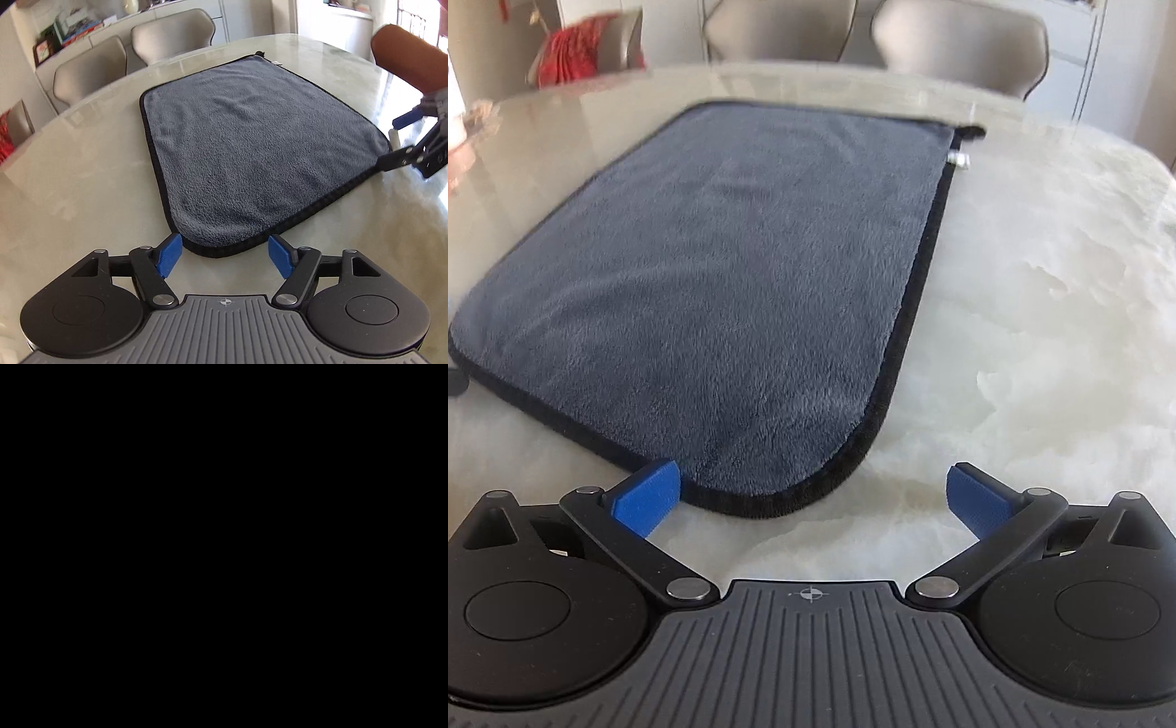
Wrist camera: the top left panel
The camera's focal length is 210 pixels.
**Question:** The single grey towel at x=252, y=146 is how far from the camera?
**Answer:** ~23.4 centimetres

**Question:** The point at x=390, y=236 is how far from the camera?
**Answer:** ~14.9 centimetres

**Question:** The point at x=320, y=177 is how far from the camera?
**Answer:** ~19.5 centimetres

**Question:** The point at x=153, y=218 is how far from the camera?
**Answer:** ~20.8 centimetres

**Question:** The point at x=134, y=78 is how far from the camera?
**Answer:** ~49.4 centimetres

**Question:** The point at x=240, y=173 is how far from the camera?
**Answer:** ~21.3 centimetres

